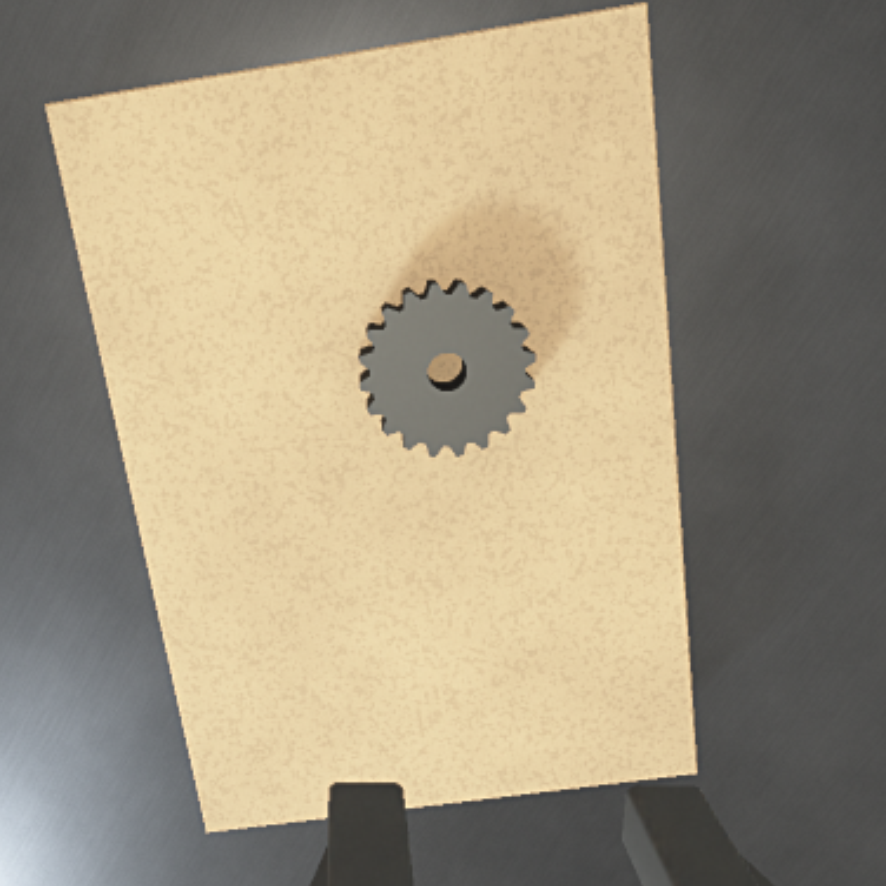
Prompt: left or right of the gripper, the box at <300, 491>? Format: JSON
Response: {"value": "left"}

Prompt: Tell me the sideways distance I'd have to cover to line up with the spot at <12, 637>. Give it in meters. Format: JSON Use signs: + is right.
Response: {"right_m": -0.149}

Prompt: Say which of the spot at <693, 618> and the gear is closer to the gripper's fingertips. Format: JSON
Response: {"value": "gear"}

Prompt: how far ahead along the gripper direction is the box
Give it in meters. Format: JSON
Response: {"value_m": 0.183}

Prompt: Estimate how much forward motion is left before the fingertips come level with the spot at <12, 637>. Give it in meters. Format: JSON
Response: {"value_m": 0.223}

